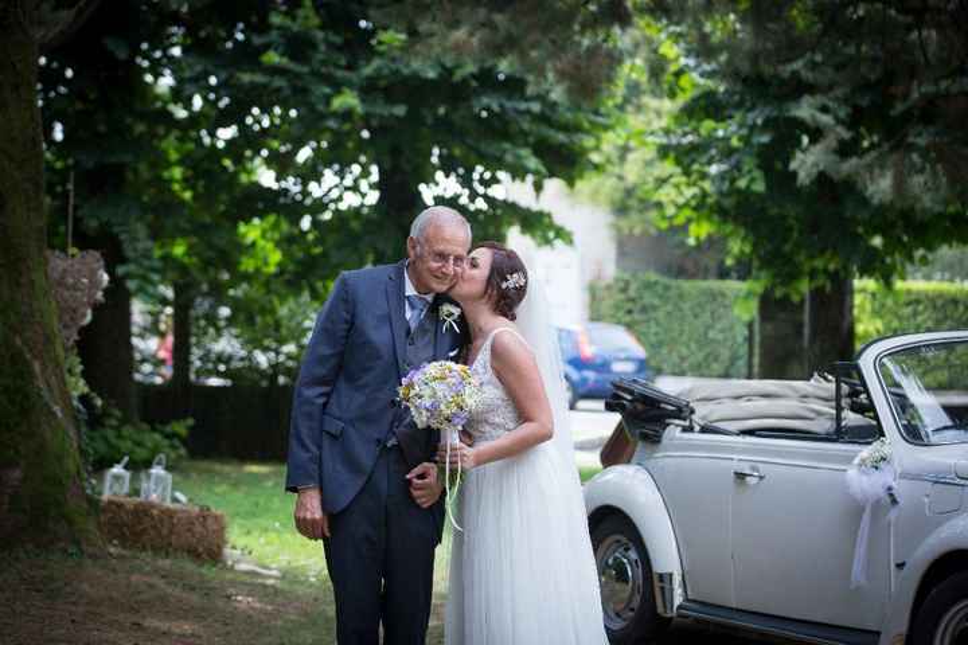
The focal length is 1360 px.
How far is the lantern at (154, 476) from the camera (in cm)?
1057.0
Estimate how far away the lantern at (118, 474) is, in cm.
1097.7
